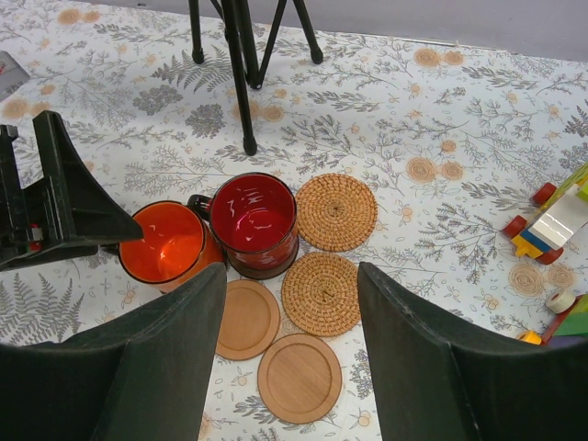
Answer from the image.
Horizontal move in the image needed to bring the woven rattan coaster seen at 319,288 to the orange cup seen at 178,247: left.
The gripper backs away from the red cup seen at 250,213 by moving to the right.
Vertical direction of the red cup seen at 250,213 from the woven rattan coaster seen at 319,288 in the frame: up
